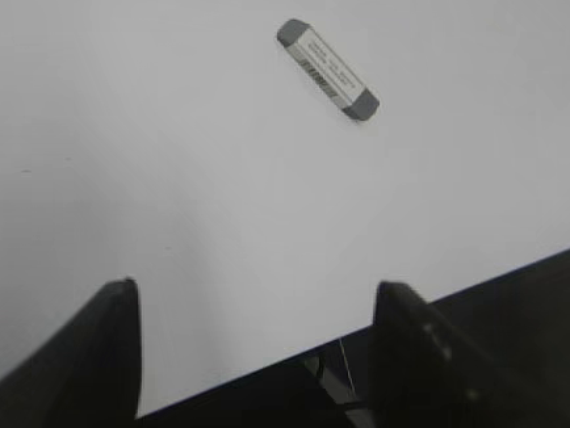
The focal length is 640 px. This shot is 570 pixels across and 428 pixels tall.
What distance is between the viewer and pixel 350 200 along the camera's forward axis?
341 millimetres

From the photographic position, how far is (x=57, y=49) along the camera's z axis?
0.910ft

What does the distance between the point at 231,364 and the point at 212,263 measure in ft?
0.156

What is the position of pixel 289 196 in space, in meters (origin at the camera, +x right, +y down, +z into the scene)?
(0.002, -0.009, 0.326)

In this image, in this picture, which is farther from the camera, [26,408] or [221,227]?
[221,227]

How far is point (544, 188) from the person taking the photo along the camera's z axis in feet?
1.318

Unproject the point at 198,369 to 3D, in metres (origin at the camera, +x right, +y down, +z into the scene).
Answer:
(-0.039, 0.071, 0.301)

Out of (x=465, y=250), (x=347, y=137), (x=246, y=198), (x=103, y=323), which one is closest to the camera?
(x=103, y=323)

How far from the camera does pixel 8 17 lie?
0.269 metres

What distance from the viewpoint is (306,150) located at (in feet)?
1.087

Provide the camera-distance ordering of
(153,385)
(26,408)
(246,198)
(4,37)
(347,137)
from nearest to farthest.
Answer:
(26,408) < (4,37) < (153,385) < (246,198) < (347,137)

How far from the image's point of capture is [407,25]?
14.33 inches

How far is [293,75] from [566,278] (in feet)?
0.685

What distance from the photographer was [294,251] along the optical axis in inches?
12.82

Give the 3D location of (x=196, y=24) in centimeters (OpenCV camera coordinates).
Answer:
(-4.3, -9.3, 30.7)

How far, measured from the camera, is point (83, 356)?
90 millimetres

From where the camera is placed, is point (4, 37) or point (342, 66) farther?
point (342, 66)

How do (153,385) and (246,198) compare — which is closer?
(153,385)

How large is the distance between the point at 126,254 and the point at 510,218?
22.6 cm

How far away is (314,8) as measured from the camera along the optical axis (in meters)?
0.338
